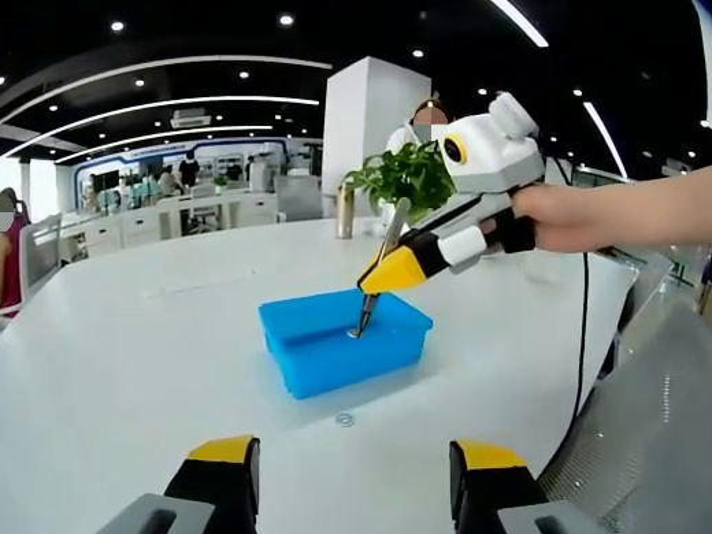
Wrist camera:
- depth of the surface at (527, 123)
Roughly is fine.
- 177 mm
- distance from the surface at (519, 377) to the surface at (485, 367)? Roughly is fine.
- 47 mm
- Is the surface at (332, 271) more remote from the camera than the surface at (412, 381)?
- yes
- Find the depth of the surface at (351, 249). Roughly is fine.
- 798 mm
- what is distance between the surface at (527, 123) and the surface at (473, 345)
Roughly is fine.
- 289 mm
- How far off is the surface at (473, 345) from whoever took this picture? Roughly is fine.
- 361 mm
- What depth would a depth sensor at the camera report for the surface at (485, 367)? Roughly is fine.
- 314 mm
